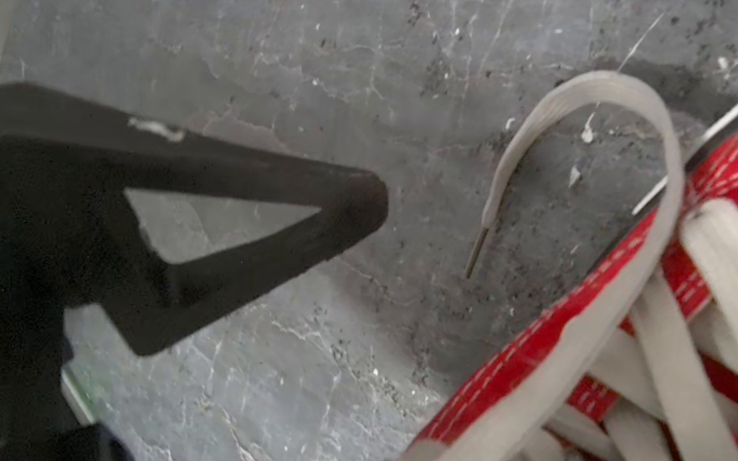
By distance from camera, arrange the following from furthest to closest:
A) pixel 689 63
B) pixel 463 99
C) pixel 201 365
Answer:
pixel 201 365
pixel 463 99
pixel 689 63

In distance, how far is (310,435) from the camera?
9.00 inches

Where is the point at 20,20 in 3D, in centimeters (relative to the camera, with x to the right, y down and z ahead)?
(-23.1, -13.0, 48.0)

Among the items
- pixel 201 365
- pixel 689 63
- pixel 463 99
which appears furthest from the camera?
pixel 201 365

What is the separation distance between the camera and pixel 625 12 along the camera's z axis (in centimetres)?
16.6

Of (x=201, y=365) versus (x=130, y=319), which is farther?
(x=201, y=365)

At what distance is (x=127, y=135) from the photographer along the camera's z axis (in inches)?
5.32

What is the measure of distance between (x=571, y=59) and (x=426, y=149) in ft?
0.19

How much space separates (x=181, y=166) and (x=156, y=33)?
0.24 metres

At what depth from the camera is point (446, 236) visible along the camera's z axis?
19.8 cm

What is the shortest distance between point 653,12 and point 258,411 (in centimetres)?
20.7

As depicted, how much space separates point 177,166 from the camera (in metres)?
0.14

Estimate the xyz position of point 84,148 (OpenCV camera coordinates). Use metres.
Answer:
(-0.054, -0.014, 0.130)

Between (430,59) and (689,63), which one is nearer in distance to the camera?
(689,63)

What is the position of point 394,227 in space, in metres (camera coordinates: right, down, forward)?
(0.011, 0.000, 0.215)

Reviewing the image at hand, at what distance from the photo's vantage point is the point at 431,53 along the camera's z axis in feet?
0.71

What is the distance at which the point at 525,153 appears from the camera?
182mm

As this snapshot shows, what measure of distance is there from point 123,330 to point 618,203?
0.14 m

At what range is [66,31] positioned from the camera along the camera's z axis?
42.7cm

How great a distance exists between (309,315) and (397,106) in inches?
3.36

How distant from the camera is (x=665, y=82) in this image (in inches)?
6.05

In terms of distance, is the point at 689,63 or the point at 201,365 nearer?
the point at 689,63

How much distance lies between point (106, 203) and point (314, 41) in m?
0.15
